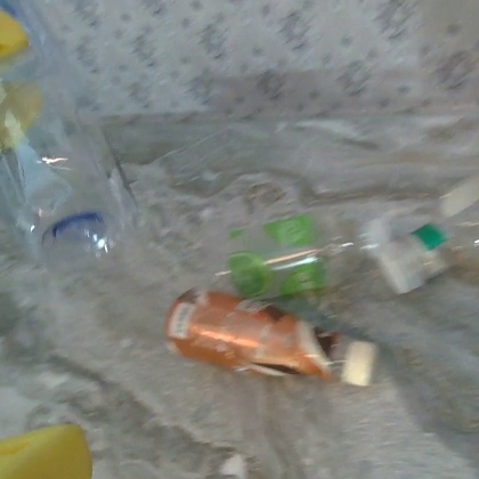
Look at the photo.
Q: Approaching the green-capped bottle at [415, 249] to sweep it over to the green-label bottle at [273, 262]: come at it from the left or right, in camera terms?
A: right
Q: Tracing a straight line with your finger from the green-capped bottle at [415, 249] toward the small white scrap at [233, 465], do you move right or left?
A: left
